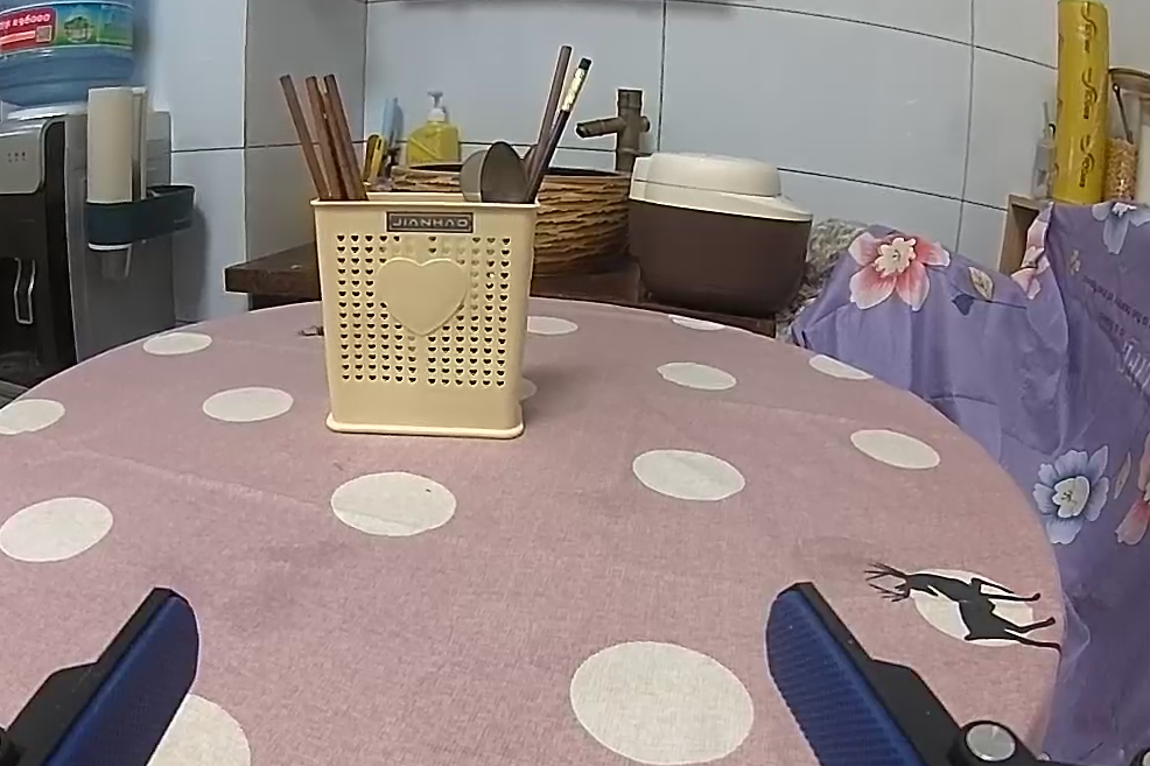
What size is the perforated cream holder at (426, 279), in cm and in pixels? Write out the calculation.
True size ≈ 16.0 cm
Edge pixels: (415, 434), (425, 194)
Size in pixels = √((425 - 415)² + (434 - 194)²) = 240 px
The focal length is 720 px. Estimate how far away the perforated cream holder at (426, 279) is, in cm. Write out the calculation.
Depth = focal length · true size / size in pixels = 720 · 16.0 / 240 = 48.0 cm
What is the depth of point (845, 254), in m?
0.832
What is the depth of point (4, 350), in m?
1.026
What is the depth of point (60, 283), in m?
0.914
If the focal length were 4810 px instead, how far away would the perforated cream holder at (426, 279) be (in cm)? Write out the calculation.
Depth = focal length · true size / size in pixels = 4810 · 16.0 / 240 = 320.7 cm
